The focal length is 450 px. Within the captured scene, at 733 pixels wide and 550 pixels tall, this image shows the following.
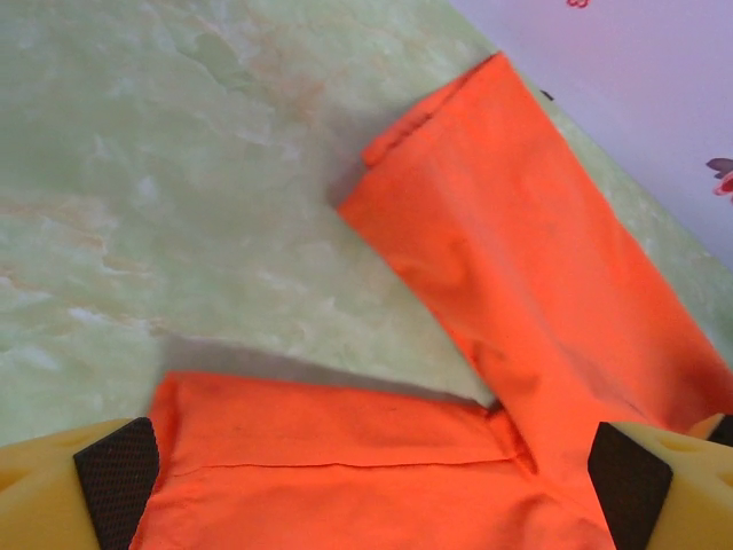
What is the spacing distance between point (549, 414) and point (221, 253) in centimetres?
21.6

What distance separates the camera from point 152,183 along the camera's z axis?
23.4cm

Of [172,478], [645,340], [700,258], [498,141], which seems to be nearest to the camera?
[172,478]

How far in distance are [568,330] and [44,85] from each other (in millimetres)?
370

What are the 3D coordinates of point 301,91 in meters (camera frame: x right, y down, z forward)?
(-0.043, -0.121, 0.297)

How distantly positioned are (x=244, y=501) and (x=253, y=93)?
231mm

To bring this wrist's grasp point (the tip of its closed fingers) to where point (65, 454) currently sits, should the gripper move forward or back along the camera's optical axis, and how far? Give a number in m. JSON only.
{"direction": "back", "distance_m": 0.021}

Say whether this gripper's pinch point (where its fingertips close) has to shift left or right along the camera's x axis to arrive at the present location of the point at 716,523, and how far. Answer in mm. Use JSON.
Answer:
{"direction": "right", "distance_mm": 47}

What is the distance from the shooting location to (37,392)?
0.617ft

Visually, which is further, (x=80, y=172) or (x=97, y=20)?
(x=97, y=20)

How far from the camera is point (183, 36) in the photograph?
0.871 feet

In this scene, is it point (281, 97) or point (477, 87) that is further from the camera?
point (477, 87)

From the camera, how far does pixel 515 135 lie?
383 millimetres

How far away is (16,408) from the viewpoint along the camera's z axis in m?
0.183

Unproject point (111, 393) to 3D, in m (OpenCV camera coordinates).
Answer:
(-0.115, 0.053, 0.201)

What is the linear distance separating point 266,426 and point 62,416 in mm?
87

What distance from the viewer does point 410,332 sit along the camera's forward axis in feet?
0.945

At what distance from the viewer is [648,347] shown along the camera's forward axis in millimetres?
402

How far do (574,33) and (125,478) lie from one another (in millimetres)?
450

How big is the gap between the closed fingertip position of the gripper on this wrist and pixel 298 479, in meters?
0.155

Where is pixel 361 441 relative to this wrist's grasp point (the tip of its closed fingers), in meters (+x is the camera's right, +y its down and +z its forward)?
(-0.004, 0.060, 0.145)

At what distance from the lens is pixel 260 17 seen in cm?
29.7

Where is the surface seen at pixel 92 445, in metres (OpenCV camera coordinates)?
(-0.047, 0.029, 0.077)

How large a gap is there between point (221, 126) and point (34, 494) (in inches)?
9.21

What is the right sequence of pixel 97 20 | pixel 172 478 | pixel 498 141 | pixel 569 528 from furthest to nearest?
1. pixel 498 141
2. pixel 569 528
3. pixel 97 20
4. pixel 172 478

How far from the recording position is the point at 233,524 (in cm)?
20.9
